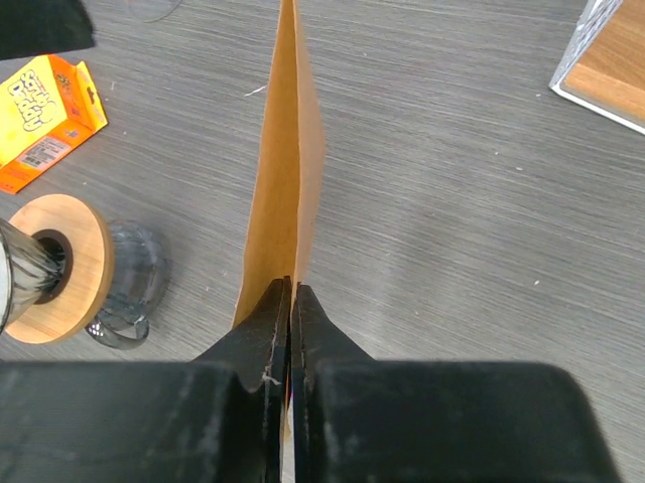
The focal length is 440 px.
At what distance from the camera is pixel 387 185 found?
1.252ft

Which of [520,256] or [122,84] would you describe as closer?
[520,256]

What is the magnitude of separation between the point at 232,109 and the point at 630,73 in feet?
1.11

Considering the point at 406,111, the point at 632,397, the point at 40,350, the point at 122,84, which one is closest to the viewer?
the point at 632,397

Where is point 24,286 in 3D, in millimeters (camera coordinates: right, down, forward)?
(-199, 30, 278)

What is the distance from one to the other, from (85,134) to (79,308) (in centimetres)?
25.1

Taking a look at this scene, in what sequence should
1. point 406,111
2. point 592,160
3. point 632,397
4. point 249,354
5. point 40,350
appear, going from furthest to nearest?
point 40,350 > point 406,111 > point 592,160 > point 632,397 > point 249,354

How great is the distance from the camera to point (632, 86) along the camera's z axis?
13.12 inches

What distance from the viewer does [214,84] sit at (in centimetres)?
45.3

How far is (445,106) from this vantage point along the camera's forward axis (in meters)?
0.38

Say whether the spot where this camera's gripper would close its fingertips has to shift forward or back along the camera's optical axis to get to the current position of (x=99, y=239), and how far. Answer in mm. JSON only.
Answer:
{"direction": "forward", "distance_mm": 173}

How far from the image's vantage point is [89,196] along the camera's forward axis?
1.544 feet

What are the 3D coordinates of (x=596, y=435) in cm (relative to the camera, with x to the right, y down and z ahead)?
(2.0, 1.4, 3.3)

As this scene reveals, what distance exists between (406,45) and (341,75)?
0.06 m

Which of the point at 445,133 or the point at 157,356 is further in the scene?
the point at 157,356

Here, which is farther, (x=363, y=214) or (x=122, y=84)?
(x=122, y=84)

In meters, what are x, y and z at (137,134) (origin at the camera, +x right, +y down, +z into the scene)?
(-0.204, -0.118, 0.468)

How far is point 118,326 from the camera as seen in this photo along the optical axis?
1.184ft

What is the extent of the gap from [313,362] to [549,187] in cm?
32.7

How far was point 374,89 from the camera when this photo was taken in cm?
40.2

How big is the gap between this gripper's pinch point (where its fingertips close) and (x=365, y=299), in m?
0.23

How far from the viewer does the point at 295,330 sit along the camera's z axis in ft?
0.33

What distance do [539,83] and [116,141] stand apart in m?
0.42

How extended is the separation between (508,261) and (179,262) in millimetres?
295

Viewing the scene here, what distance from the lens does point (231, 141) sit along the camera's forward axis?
43.3 centimetres

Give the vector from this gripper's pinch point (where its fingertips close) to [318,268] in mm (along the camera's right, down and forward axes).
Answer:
(8, 6, 235)

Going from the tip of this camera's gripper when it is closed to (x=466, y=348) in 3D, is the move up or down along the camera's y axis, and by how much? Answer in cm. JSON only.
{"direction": "down", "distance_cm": 6.5}
